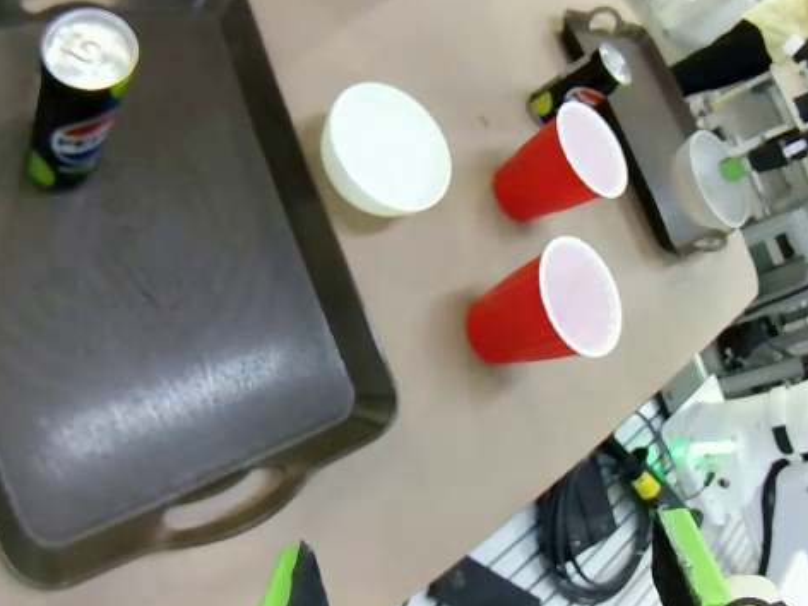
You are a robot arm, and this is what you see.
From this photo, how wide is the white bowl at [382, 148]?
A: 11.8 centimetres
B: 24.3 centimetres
A: 11.8 centimetres
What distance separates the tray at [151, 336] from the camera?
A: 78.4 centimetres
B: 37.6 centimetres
B: 37.6 centimetres
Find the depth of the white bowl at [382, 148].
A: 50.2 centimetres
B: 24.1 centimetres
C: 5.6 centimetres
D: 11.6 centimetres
A: 50.2 centimetres
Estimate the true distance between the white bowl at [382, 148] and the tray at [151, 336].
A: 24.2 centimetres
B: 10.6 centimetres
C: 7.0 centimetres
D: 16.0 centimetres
A: 24.2 centimetres
